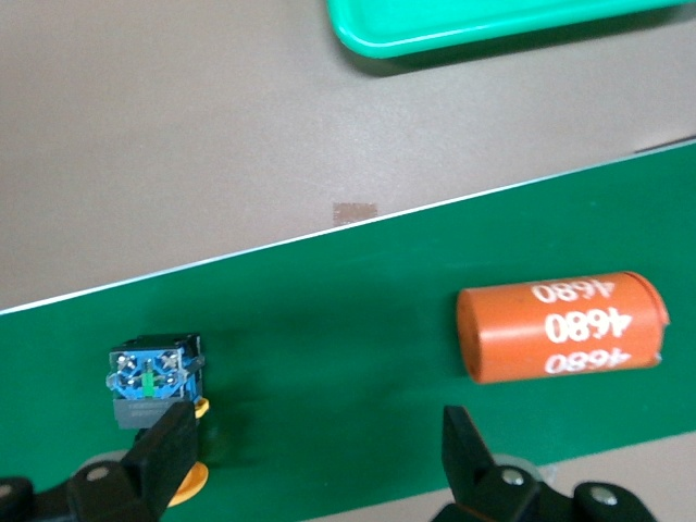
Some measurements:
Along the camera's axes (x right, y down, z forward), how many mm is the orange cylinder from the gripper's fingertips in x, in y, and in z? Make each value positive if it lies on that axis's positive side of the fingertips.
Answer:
(117, -33, 18)
